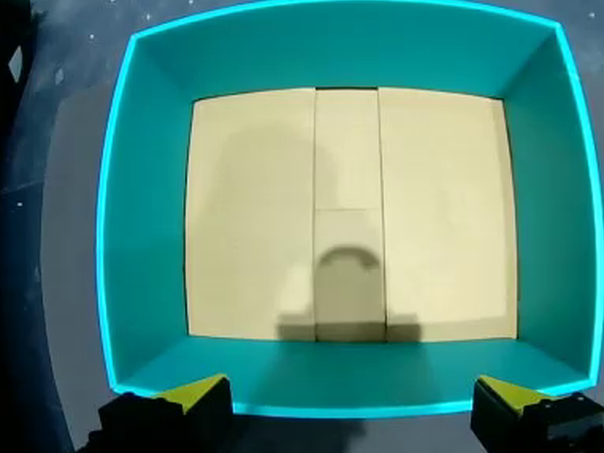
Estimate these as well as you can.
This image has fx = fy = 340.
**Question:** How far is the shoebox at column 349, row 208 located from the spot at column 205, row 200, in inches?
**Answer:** roughly 6.1 in

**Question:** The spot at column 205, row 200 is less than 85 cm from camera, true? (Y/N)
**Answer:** Y

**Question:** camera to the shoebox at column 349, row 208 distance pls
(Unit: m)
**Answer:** roughly 0.329 m

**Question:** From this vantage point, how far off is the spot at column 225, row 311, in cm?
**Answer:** roughly 34.0 cm

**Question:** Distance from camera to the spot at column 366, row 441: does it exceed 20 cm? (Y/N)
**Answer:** Y

